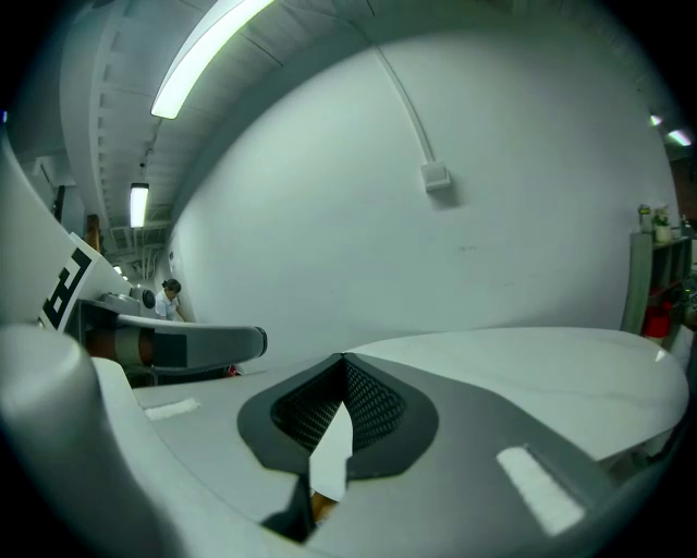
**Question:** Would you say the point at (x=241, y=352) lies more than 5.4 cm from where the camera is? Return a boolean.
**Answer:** true

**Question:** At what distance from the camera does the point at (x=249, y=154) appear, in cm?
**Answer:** 83.7 cm

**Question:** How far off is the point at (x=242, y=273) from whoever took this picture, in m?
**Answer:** 1.063 m

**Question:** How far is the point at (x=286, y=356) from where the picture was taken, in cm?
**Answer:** 103.2 cm

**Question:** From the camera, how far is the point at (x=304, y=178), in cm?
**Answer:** 70.5 cm

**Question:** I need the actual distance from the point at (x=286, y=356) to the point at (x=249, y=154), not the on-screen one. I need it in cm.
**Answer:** 138.4 cm

